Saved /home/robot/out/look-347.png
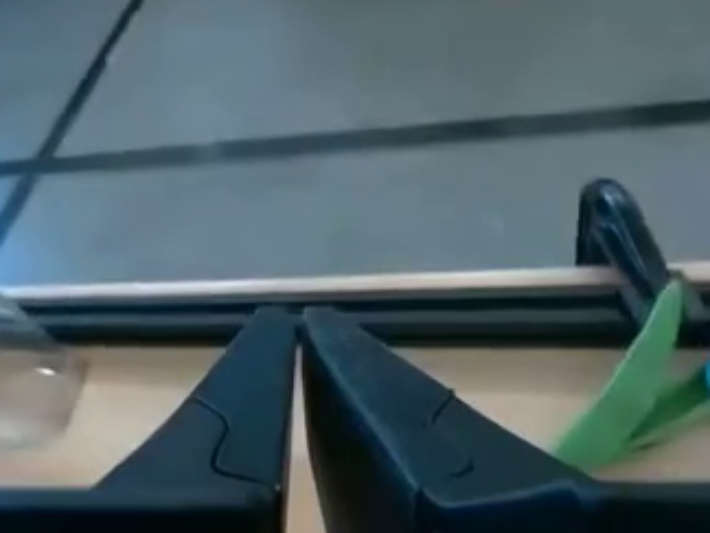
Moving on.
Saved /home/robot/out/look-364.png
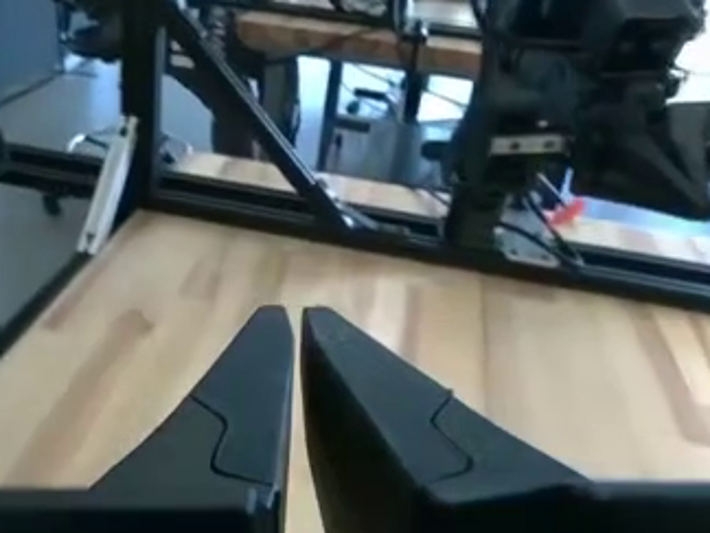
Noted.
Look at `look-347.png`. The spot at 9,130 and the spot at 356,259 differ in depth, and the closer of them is the spot at 356,259.
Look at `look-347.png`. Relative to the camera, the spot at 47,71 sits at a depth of two hundred twenty-three centimetres.
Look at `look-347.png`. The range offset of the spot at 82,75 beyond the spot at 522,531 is two hundred eleven centimetres.
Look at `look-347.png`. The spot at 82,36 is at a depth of two hundred thirty-three centimetres.
